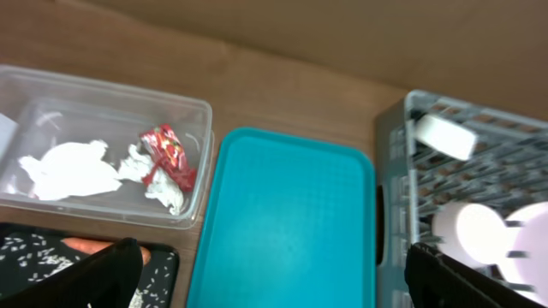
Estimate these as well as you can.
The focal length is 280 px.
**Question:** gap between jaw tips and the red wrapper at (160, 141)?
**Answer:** 43.5 cm.

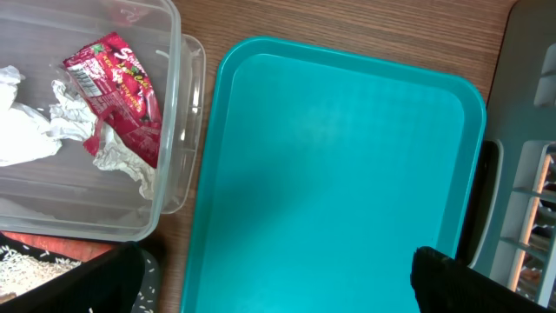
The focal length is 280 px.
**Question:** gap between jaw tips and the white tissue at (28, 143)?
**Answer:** 31.1 cm.

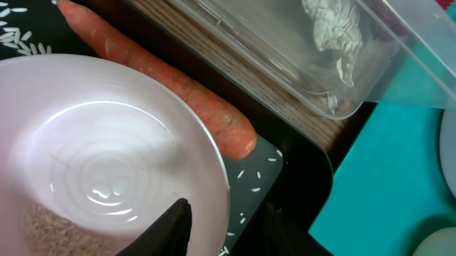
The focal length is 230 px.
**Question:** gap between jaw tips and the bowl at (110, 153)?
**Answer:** 7.4 cm.

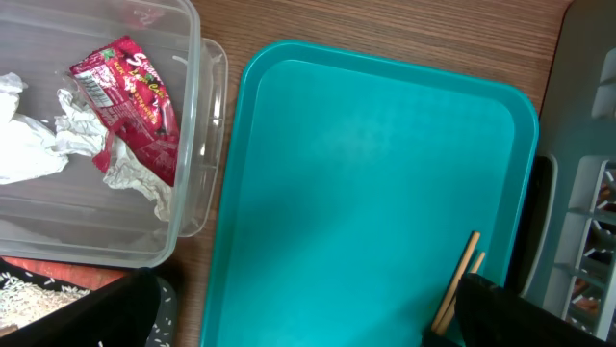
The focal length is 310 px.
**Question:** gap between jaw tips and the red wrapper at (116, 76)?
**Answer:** 26.9 cm.

